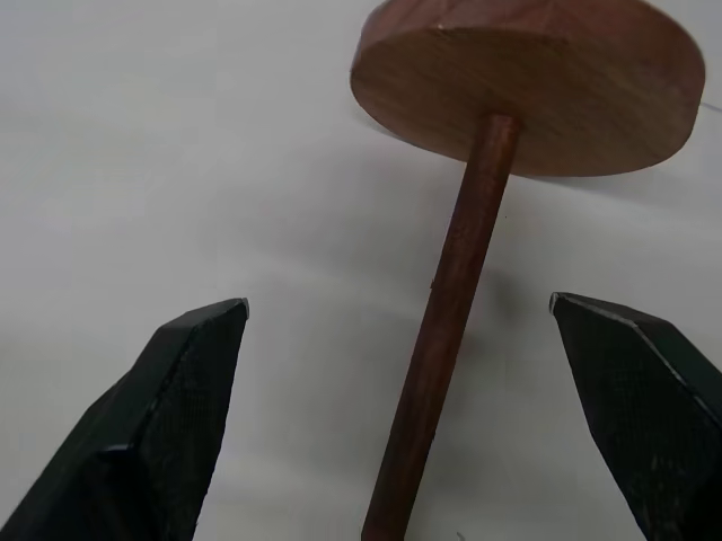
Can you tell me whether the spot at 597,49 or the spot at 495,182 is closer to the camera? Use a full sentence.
In the depth comparison of the spot at 597,49 and the spot at 495,182, the closer one is the spot at 597,49.

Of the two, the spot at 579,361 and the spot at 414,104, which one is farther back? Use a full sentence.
In this photo, of the spot at 579,361 and the spot at 414,104, the more distant one is the spot at 414,104.

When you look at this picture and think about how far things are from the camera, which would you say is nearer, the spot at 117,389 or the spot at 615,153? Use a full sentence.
Between the spot at 117,389 and the spot at 615,153, the one that comes first in depth is the spot at 117,389.

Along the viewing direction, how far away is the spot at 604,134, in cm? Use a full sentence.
The spot at 604,134 sits 12.5 cm from the camera.

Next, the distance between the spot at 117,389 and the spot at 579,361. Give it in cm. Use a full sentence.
The spot at 117,389 and the spot at 579,361 sit about 8.4 cm from each other.

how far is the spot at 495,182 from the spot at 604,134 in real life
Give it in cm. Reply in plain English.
Straight-line distance, the spot at 604,134 to the spot at 495,182: 3.3 cm.

